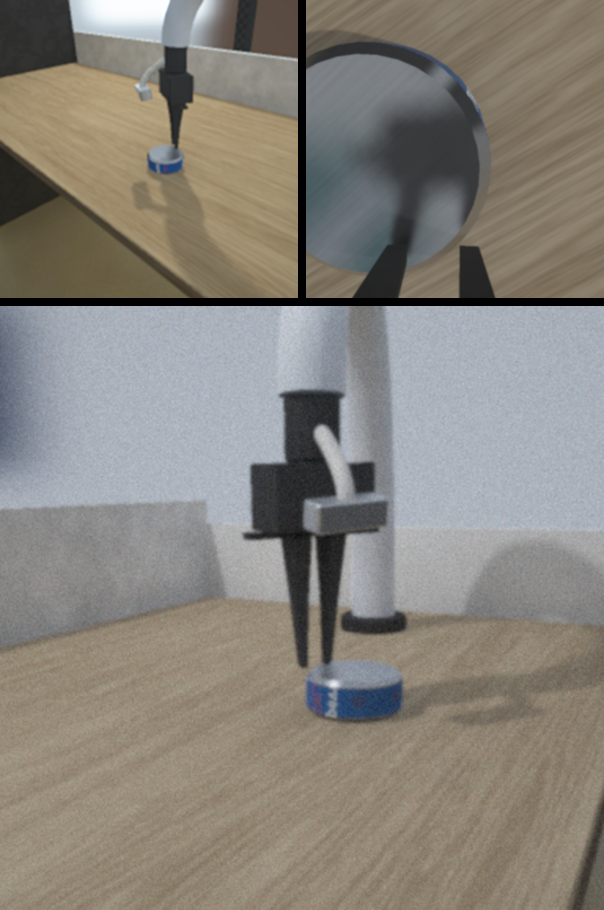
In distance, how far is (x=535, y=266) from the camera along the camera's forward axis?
178mm

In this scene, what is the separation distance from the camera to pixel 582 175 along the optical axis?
0.167 metres

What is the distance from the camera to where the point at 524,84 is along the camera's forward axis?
15.8cm

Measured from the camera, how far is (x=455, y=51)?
156mm

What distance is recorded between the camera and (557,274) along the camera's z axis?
0.178 metres

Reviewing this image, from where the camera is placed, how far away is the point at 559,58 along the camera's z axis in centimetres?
15.5

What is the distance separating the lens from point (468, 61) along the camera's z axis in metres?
0.157

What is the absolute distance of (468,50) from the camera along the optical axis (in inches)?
6.12

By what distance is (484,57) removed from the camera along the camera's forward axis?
15.6cm
